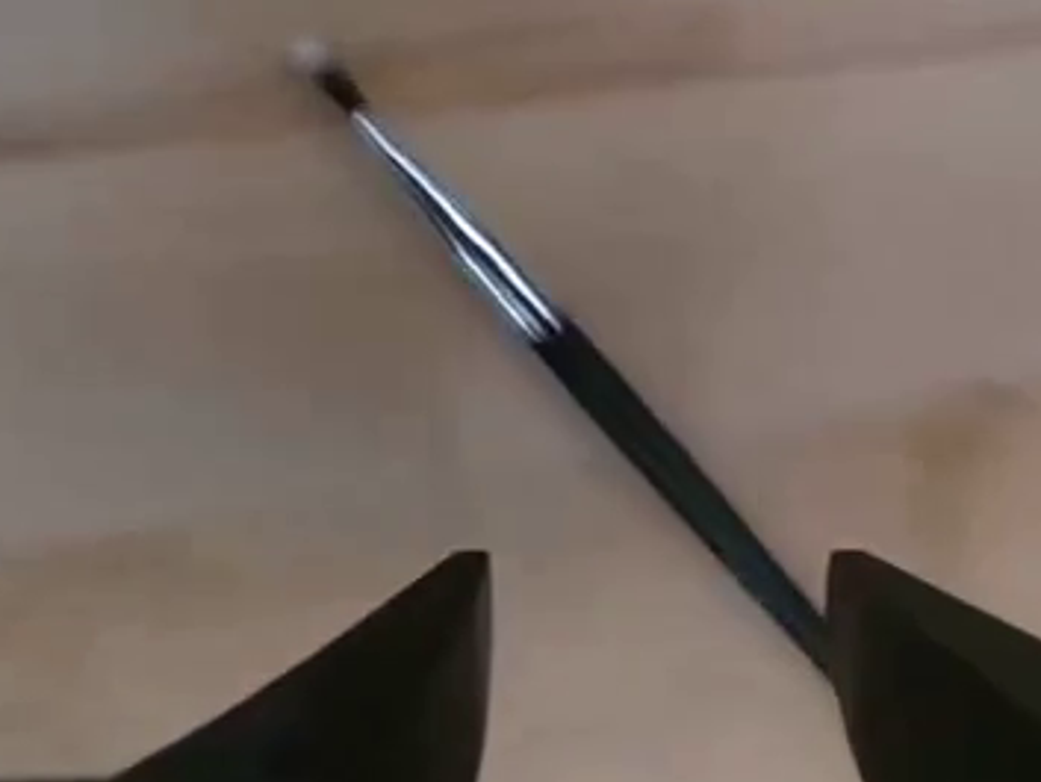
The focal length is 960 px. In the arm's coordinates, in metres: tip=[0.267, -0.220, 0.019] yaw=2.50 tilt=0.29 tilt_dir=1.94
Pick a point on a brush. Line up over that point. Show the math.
Brush: at (508, 308)
Spot straight below the gripper: (593, 462)
Gap right in the picture ≈ -0.012 m
Gap up in the picture ≈ 0.025 m
Picture right, in the arm's axes = (cos(yaw), sin(yaw)) = (cos(2.50), sin(2.50)) = (-0.801, 0.598)
Picture up, in the arm's axes = (-sin(yaw), cos(yaw)) = (-0.598, -0.801)
Move = gap right × picture right + gap up × picture up = -0.012 × (-0.801, 0.598) + 0.025 × (-0.598, -0.801) = (-0.005, -0.027) m
Target = tip + move = (0.267, -0.220) + (-0.005, -0.027) = (0.262, -0.247) m
Distance to move = √((-0.005)² + (-0.027)²) = 0.027 m
Lined up before moving (within 0.02 m)? 0.027 ≥ 0.02, so no
